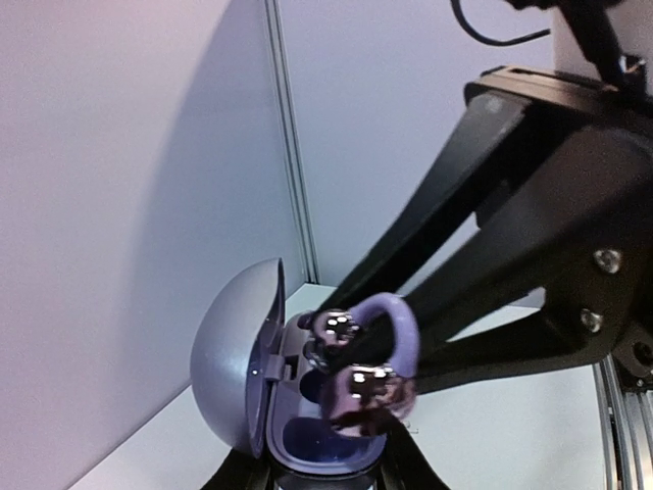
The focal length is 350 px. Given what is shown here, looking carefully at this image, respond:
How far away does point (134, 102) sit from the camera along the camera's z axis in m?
0.46

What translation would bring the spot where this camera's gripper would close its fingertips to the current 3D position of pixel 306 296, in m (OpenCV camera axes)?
(-0.044, 0.089, 0.773)

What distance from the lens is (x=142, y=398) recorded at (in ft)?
1.64

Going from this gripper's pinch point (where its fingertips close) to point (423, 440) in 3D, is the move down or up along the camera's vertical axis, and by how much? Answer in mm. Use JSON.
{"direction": "down", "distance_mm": 230}

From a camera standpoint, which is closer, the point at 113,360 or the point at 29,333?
the point at 29,333

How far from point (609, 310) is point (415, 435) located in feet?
1.51

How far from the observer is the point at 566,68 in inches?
3.17

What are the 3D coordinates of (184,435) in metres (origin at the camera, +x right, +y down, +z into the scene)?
(-0.225, 0.315, 0.469)

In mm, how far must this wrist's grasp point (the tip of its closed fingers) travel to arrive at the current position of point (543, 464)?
446

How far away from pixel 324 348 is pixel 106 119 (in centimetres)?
51.5

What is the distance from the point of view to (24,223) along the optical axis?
0.33 meters

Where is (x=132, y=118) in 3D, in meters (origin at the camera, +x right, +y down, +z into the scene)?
(-0.299, -0.189, 0.463)

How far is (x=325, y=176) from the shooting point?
0.84m

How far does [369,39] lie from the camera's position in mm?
668

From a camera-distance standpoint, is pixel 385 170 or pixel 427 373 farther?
pixel 385 170

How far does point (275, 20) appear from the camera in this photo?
2.389 ft

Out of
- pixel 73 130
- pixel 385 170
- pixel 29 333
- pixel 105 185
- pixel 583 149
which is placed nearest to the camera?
pixel 583 149

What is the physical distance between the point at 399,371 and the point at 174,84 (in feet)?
2.02

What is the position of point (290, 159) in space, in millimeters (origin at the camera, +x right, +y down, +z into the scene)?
(-84, -200, 846)

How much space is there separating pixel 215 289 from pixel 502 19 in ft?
2.60

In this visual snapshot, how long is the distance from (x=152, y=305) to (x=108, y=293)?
8.9 centimetres

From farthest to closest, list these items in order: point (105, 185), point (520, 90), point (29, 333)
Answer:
1. point (105, 185)
2. point (29, 333)
3. point (520, 90)

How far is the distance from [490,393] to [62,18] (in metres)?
0.85

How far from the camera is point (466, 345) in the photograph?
7.4 centimetres

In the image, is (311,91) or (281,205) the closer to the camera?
(311,91)

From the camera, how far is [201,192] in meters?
0.61

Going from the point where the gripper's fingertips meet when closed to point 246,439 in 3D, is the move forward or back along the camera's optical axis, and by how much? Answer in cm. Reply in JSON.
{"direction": "back", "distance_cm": 3.3}
